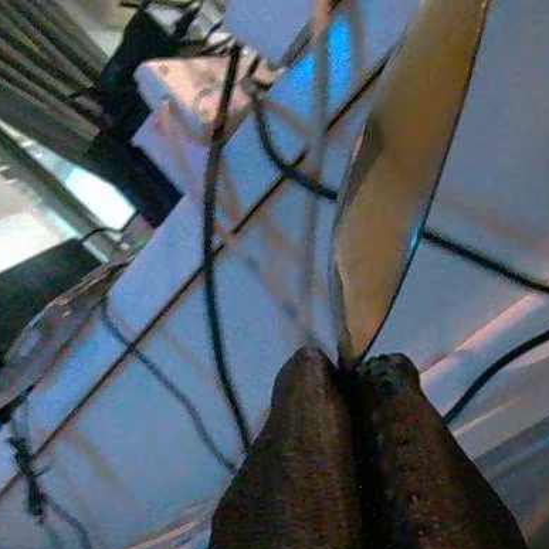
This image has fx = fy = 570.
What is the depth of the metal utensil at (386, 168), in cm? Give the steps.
Physical size ≈ 1.4 cm
Edges: (355, 159), (435, 184)
Size in the image = sqrt((435 - 355)^2 + (184 - 159)^2) = 84 px
Distance = focal length * physical size / size in the image = 570 * 1.4 / 84 = 9.5 cm
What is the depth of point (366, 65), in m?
0.282
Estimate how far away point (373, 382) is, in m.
0.086
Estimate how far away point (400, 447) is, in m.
0.071
